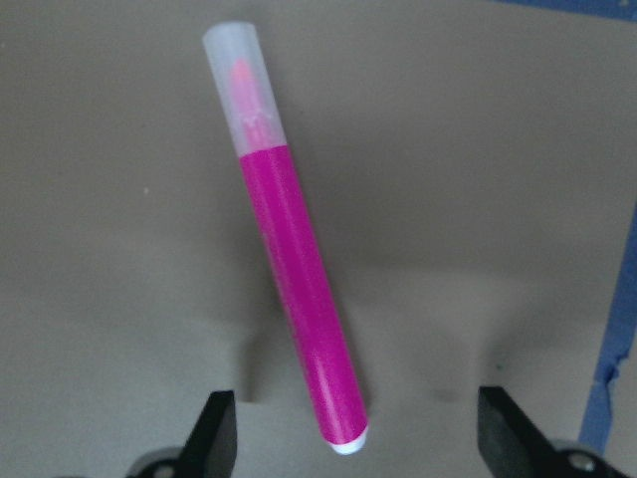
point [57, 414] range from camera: 0.161 metres
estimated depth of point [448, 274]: 0.149 metres
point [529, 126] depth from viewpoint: 0.141 metres
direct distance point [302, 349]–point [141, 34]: 0.109 metres
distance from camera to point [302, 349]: 0.147 metres
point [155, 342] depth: 0.156 metres
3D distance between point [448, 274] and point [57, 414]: 0.142 metres
